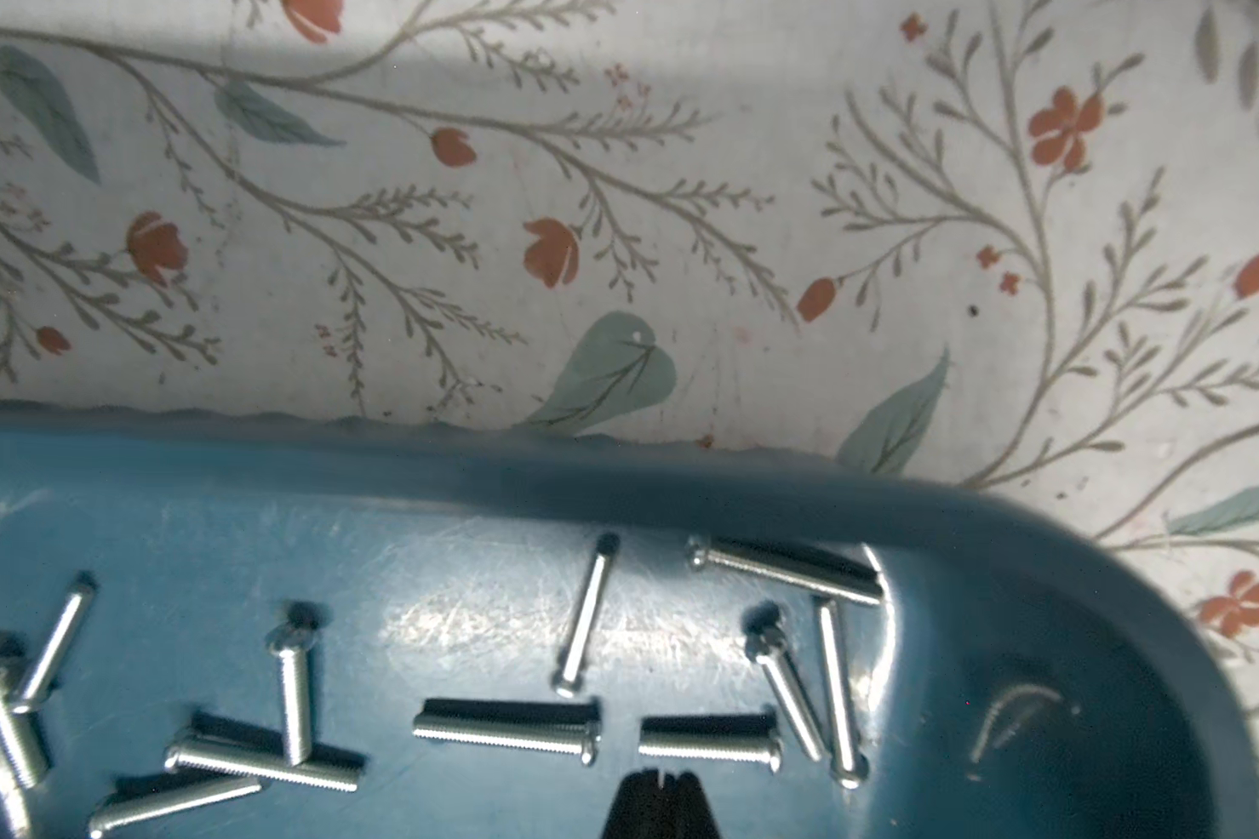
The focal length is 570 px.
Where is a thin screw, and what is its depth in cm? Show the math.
Position in the image: (733, 556)
Opposite edges: (687, 549), (882, 590)
Apparent size = sqrt((882 - 687)^2 + (590 - 549)^2) = 199 px
Physical size ≈ 4.4 cm
Distance = focal length * physical size / apparent size = 570 * 4.4 / 199 = 12.6 cm
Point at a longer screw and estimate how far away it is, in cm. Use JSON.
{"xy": [30, 697], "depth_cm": 13.4}
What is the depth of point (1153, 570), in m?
0.13
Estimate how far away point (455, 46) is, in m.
0.10
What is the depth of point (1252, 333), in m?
0.12
